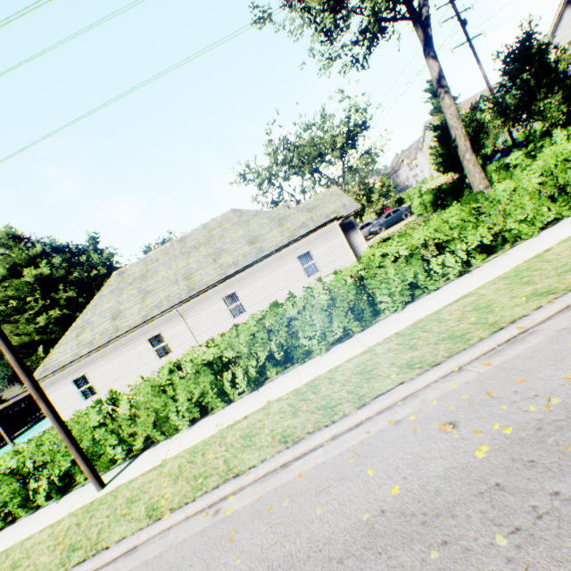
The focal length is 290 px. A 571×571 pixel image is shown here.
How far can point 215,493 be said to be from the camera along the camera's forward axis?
4.63 m

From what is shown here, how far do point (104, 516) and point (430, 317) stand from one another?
26.3 ft

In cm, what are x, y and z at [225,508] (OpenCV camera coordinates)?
(-93, 343, 439)

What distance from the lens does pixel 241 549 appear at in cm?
358

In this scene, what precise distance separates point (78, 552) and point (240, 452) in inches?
127

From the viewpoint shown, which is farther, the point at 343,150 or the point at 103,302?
the point at 343,150

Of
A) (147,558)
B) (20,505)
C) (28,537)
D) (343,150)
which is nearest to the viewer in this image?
(147,558)

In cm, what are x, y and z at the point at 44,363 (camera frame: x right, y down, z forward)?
(-1452, 470, 1717)

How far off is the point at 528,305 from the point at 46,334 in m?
51.0

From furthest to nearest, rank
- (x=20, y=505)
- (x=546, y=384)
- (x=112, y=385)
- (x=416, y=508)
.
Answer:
(x=112, y=385) > (x=20, y=505) > (x=546, y=384) > (x=416, y=508)

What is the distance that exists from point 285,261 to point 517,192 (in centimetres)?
1114

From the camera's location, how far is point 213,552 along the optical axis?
147 inches

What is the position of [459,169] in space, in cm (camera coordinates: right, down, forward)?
(1440, -962, 2358)

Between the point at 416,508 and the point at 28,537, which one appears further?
the point at 28,537

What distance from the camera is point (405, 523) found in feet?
9.47

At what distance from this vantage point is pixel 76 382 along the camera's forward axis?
57.5 ft

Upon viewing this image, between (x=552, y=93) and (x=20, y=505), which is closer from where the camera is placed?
(x=20, y=505)

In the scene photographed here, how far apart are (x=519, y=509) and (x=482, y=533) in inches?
15.6

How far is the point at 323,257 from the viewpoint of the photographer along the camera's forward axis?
17.0m

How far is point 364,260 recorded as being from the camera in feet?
25.2

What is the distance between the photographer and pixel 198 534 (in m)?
4.16

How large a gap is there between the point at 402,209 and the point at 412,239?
975 inches

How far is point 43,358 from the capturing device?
37375 mm
